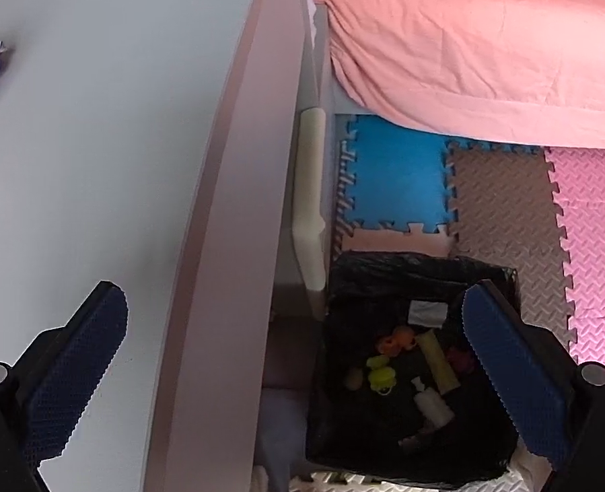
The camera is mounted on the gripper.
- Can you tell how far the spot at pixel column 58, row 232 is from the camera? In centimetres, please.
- 14.7 centimeters.
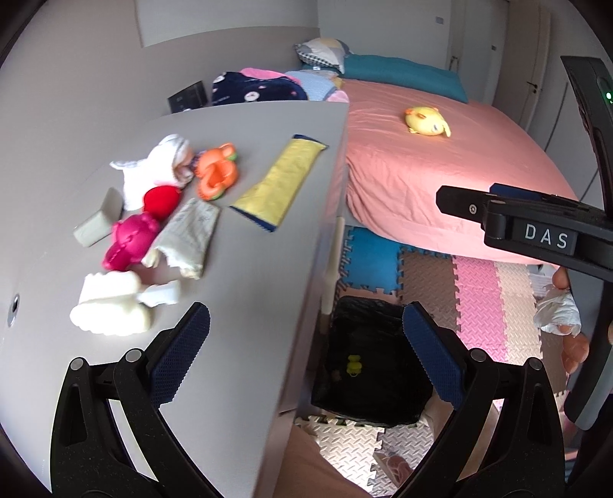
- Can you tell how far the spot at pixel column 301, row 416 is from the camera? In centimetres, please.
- 65.7 centimeters.
